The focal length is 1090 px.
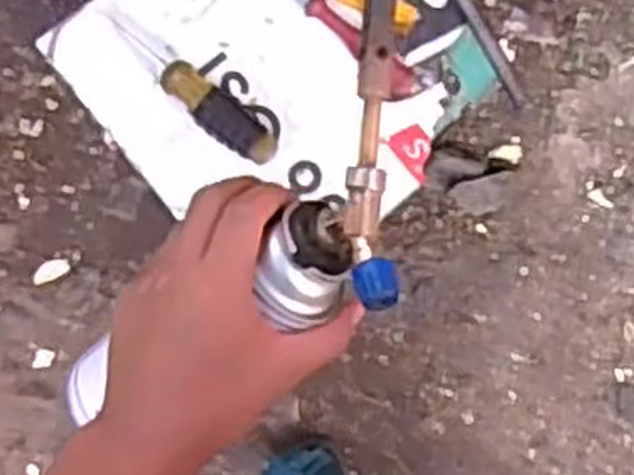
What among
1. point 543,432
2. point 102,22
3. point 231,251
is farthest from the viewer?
point 543,432

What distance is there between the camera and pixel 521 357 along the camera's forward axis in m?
1.302

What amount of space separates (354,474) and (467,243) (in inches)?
12.05

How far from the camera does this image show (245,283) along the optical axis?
1.652 feet

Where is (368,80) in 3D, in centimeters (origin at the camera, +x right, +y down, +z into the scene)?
(2.4, -7.4, 50.8)

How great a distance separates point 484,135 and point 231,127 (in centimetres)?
52.8

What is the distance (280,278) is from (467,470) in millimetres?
845

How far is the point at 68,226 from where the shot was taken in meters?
1.343

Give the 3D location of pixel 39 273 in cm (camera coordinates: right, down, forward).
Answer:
(-32.7, 4.2, 133.5)

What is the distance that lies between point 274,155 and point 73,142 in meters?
0.559

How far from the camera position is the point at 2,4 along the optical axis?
4.408 feet

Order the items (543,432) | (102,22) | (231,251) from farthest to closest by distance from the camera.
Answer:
(543,432) → (102,22) → (231,251)

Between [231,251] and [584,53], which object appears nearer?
[231,251]

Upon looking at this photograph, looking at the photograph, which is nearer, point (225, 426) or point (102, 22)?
point (225, 426)

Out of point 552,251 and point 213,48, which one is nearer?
point 213,48

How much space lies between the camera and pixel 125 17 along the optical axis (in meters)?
0.876

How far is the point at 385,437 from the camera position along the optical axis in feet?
4.305

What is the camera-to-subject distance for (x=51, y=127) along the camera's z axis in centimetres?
135.1

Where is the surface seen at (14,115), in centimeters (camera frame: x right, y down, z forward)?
(-36.2, -14.8, 134.7)

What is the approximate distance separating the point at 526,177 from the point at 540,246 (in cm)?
8.5

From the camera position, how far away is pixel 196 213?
0.513 meters

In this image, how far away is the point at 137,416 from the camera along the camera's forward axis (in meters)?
0.497

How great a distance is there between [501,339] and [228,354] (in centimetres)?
84.8
